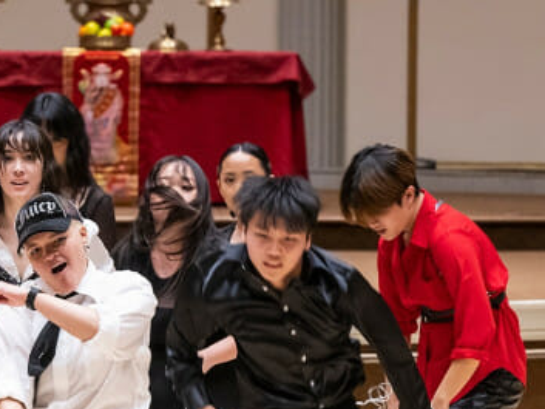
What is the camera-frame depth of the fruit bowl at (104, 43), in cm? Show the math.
Opposite edges: (79, 41), (131, 44)
Actual size parallel to the image plane ~ 24.6 cm
Apparent size = sqrt((131 - 79)**2 + (44 - 41)**2) = 52 px
Focal length ~ 3550 px
Distance from the camera = focal length * actual size / apparent size = 3550 * 24.6 / 52 = 1679.4 cm
